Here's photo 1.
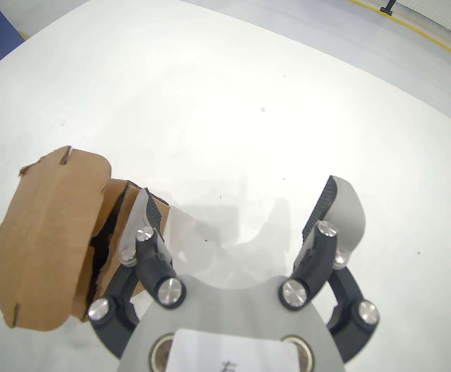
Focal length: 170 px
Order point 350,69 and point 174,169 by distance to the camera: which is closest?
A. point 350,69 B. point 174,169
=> B
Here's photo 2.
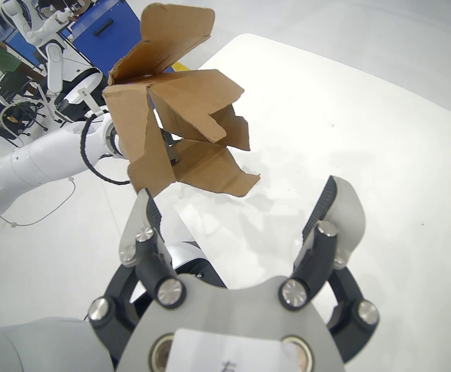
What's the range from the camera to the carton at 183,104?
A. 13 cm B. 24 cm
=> A
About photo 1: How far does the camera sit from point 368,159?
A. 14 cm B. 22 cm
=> B
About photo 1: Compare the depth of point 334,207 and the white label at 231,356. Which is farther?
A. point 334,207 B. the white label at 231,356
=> A
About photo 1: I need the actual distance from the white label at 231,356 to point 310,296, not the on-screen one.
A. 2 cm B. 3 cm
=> B
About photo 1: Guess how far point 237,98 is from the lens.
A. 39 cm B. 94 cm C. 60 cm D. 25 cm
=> D
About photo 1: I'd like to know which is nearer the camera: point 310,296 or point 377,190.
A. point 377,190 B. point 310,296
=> B
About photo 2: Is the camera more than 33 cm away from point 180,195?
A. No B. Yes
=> B
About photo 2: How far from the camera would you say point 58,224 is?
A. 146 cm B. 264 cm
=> A
